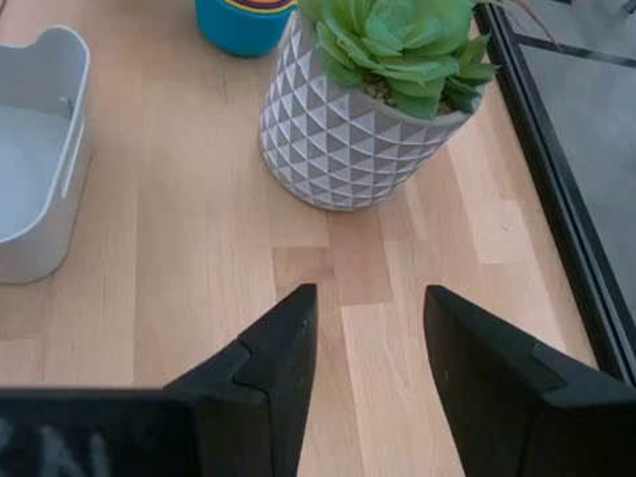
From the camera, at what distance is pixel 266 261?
12.47 inches

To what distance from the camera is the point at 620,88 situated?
2321 mm

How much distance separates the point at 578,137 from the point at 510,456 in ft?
7.679

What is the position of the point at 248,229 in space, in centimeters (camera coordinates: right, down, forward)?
(-5.1, -0.6, 32.2)

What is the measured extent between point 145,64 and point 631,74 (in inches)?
117.49

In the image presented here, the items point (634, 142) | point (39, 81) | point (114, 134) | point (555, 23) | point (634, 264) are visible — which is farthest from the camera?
point (555, 23)

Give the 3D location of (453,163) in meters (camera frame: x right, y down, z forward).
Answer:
(0.135, -0.074, 0.419)

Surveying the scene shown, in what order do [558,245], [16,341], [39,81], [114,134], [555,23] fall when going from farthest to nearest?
[555,23] > [558,245] > [114,134] > [39,81] > [16,341]

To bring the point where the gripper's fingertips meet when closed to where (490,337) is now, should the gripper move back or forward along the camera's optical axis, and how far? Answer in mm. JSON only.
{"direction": "back", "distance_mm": 35}

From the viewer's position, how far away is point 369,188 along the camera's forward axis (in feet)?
1.013

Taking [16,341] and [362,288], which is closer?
[16,341]

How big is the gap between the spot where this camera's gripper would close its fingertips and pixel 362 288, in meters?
0.226

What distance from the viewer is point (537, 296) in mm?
385

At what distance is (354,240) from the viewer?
1.141 feet

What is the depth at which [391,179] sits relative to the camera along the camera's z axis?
30.2 centimetres

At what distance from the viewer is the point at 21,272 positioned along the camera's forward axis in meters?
0.239

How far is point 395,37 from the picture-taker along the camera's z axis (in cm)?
22.5

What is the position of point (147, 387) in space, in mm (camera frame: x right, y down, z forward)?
(-102, 89, 260)

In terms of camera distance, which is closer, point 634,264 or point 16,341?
point 16,341

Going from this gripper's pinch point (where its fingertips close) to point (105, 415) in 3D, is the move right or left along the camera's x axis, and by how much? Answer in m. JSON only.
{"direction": "left", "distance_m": 0.031}

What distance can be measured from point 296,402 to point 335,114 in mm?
205

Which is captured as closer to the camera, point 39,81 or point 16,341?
point 16,341

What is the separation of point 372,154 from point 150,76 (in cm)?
20.3

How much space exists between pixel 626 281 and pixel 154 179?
195.0 centimetres

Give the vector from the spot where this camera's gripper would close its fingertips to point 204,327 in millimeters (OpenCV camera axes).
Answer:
(-89, 41, 175)

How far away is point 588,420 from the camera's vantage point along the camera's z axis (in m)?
0.047

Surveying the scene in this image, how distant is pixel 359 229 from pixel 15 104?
261 mm
